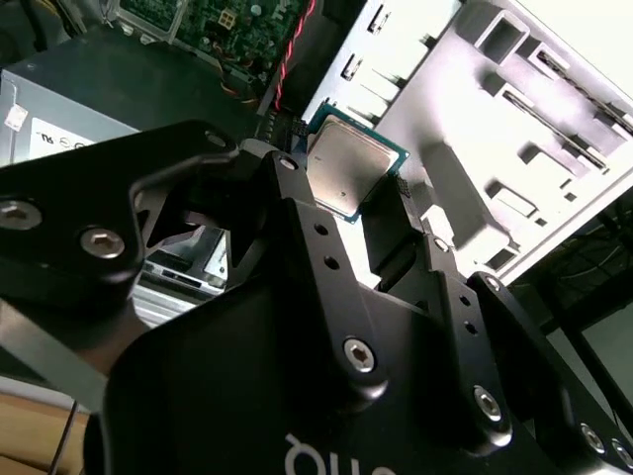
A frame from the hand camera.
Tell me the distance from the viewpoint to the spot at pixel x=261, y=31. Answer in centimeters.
30.8 cm.
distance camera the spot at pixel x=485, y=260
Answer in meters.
0.287 m.
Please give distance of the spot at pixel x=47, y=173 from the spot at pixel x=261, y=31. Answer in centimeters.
28.1 cm.
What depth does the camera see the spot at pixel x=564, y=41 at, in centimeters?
32.2 cm.
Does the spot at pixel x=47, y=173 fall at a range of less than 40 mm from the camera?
No.
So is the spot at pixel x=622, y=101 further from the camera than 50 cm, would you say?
No.
